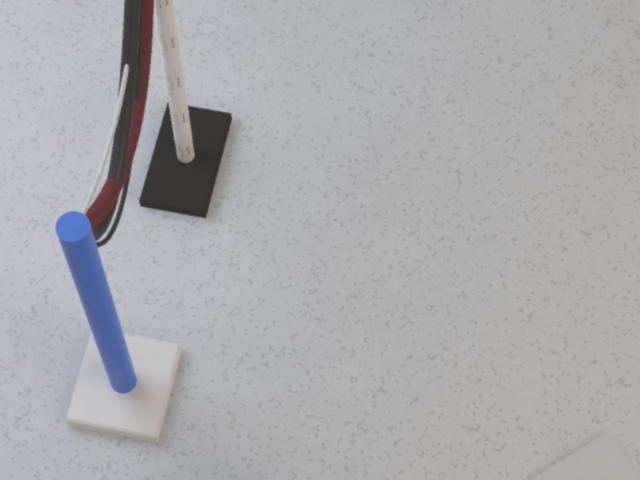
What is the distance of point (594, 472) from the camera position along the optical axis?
3.647 feet

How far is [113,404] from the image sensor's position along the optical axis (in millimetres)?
1120

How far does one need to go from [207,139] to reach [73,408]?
27.5 cm

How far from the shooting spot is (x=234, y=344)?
3.807ft

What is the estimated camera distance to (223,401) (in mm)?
1138

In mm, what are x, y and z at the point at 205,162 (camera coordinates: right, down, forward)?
(-103, -69, 1221)

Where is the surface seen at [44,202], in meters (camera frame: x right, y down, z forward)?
(-0.246, -0.034, 1.218)

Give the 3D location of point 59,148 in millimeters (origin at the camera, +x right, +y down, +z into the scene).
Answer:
(-237, -83, 1243)

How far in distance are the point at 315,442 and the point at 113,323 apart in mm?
219

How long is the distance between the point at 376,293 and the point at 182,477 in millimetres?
230

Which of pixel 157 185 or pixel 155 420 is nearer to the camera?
pixel 155 420

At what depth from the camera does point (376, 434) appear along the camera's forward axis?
3.698 feet

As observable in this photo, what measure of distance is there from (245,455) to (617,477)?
11.96 inches

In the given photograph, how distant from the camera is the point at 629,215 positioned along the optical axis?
1221mm

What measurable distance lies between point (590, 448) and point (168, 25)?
48.3cm

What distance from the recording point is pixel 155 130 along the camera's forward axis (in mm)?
1252

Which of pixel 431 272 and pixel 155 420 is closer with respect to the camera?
pixel 155 420

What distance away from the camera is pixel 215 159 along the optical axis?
122.3 centimetres

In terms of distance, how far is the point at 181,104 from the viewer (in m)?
1.135

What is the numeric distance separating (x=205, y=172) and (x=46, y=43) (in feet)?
0.707
